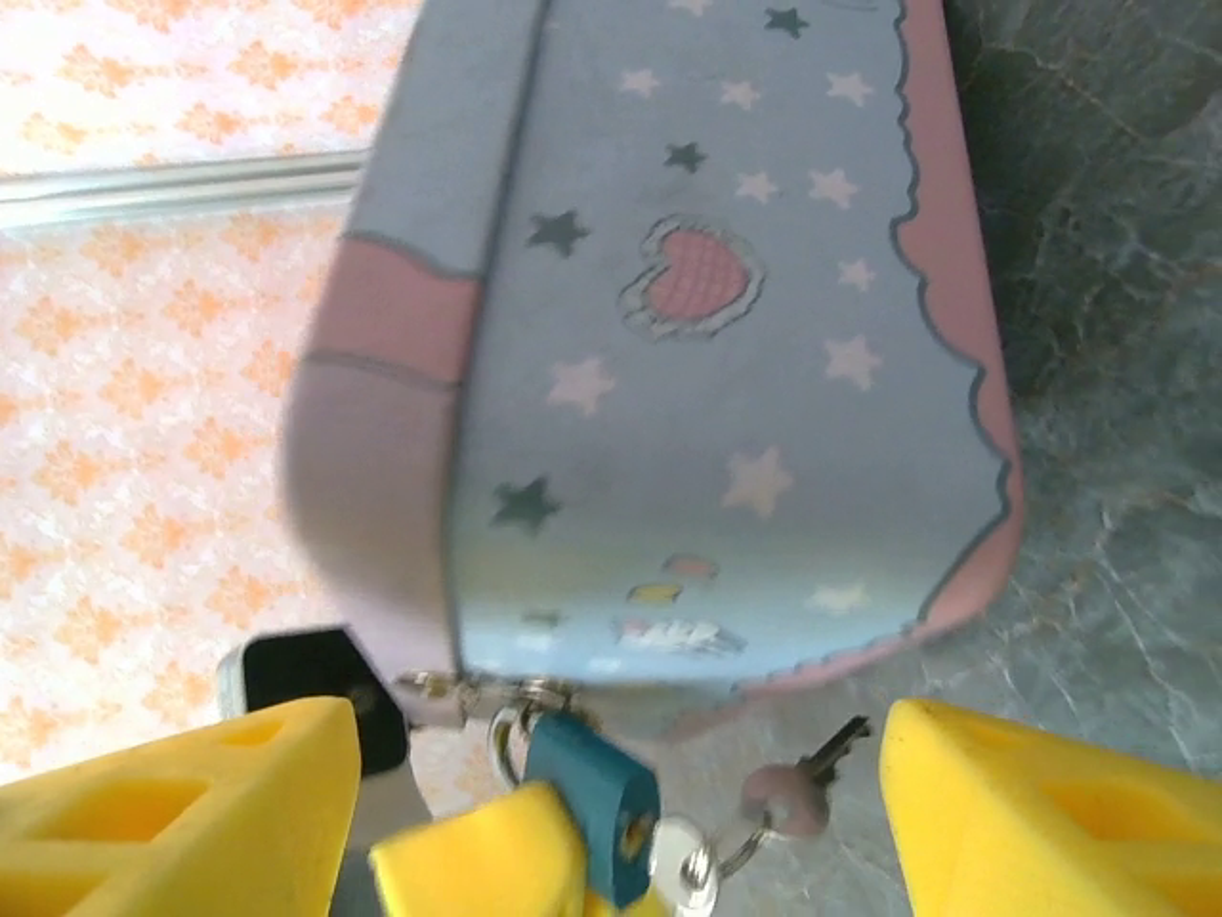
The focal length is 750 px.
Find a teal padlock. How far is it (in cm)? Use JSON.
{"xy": [608, 791], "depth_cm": 11.9}
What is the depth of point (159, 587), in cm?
67.2
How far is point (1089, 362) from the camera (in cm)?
11.6
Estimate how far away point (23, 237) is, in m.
0.700
